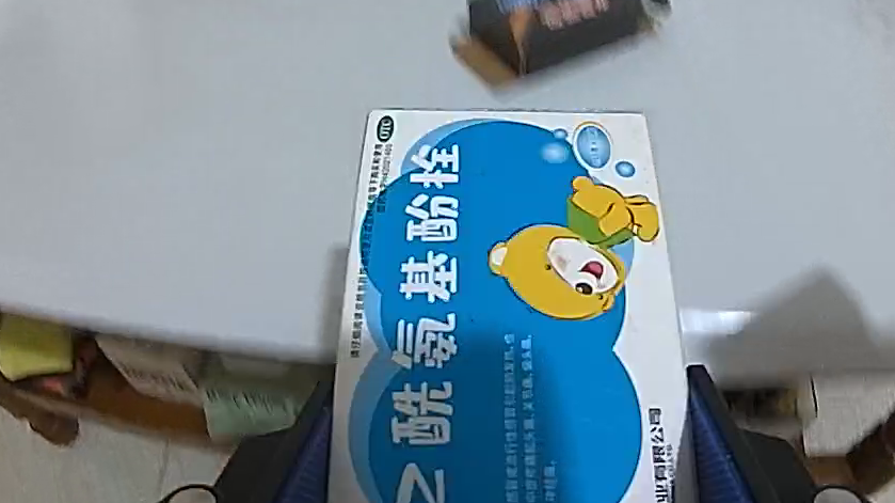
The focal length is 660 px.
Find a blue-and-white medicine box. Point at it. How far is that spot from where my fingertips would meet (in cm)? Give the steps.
Where the fingertips would meet: at (515, 381), depth ~ 13.1 cm
Blue-and-white medicine box: at (507, 379), depth ~ 10.4 cm
Ahead = object depth - fingertip depth = 10.4 - 13.1 = -2.7 cm
Right of the fingertips ~ -0.1 cm
Down from the fingertips ~ -0.7 cm
Total distance = sqrt(ahead**2 + right**2 + down**2) = sqrt((-2.7)**2 + (-0.1)**2 + (-0.7)**2) = 2.8 cm
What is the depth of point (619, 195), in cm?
12.7
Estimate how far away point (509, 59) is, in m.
0.296
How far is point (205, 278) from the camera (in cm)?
23.1
